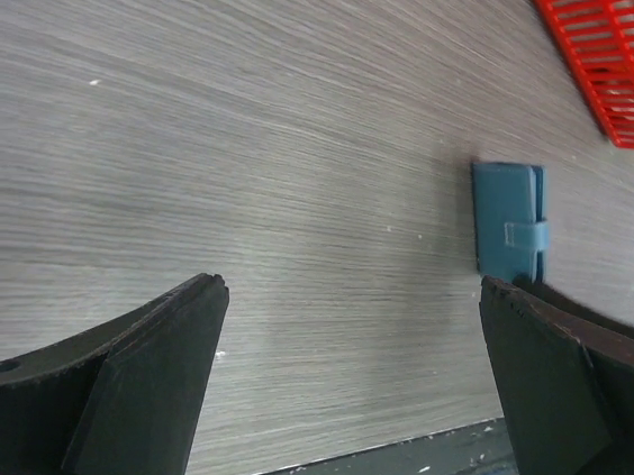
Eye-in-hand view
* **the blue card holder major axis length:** 3.6 inches
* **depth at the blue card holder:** 13.5 inches
